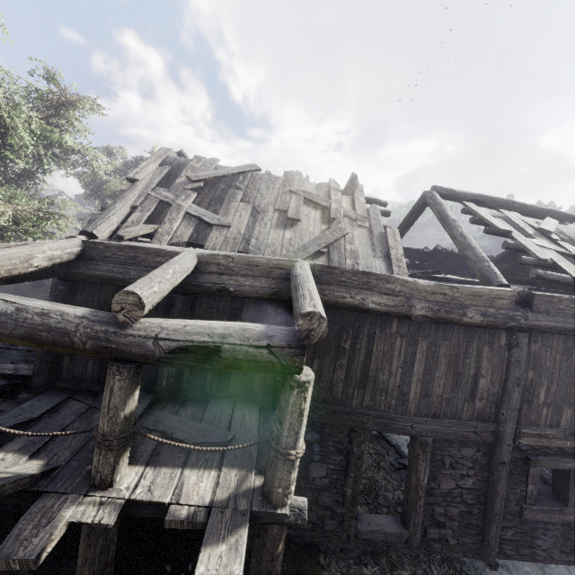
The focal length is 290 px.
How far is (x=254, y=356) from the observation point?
3.56 meters

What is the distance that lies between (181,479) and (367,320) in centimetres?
422

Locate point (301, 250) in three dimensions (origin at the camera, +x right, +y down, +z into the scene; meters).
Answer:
(0.34, -0.91, 6.98)

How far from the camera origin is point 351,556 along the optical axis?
6.78m

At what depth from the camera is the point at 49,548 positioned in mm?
3078

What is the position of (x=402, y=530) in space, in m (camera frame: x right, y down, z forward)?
(2.56, 5.40, 6.39)

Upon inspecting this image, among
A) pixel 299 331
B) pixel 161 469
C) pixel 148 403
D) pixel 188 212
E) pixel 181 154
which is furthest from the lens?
pixel 181 154

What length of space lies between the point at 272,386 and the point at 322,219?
4.73 metres

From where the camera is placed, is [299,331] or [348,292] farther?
[348,292]

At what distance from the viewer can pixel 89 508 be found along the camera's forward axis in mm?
3473

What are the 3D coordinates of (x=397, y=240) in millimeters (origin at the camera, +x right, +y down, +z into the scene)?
(3004, -1288, 7848)

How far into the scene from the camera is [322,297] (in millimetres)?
5715

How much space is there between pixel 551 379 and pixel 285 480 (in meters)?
6.20

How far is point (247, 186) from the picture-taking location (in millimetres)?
8773

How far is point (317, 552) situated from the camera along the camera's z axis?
6.50 m

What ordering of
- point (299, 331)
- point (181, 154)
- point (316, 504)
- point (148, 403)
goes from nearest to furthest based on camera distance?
point (299, 331) < point (148, 403) < point (316, 504) < point (181, 154)

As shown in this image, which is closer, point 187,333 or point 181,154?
point 187,333

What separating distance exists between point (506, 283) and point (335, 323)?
4034mm

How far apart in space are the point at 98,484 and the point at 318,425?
393cm

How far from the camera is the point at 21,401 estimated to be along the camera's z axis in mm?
5461

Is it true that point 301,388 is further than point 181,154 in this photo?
No

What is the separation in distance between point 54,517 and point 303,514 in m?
2.98

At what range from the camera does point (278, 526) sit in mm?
3838
